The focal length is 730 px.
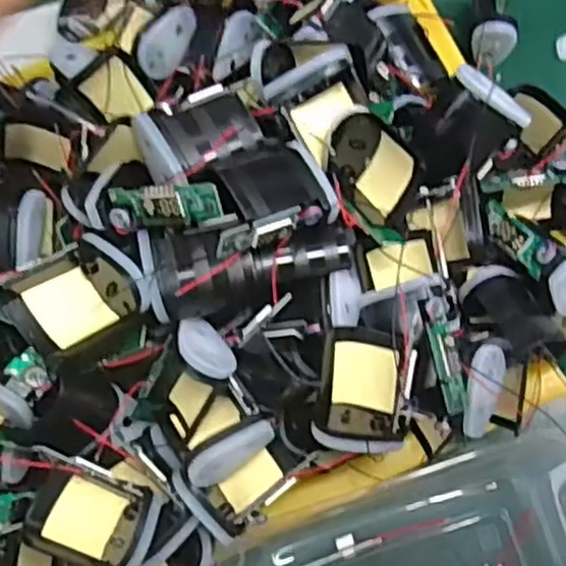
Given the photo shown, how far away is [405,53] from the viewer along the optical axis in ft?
1.13

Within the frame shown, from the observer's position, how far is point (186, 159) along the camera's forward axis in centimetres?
27.5

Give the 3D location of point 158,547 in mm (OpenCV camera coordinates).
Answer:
(-48, 103, 280)

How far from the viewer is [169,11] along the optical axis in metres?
0.34

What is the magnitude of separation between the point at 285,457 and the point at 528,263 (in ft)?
0.41

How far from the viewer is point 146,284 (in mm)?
276

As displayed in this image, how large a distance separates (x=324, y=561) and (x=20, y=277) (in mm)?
190

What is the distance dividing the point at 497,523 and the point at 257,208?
0.20 meters

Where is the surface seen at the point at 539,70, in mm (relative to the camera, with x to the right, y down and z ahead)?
(146, -119, 413)

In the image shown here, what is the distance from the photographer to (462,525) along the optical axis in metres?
0.34

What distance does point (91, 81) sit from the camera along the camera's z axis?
354mm

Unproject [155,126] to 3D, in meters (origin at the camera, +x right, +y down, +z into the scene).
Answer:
(-0.045, -0.056, 0.277)

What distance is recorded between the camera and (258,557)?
1.130ft

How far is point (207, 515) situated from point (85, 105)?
0.634ft

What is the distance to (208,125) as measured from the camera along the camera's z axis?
0.29 meters

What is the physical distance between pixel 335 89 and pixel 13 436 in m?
0.18

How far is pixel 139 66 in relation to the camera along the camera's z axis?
13.39 inches
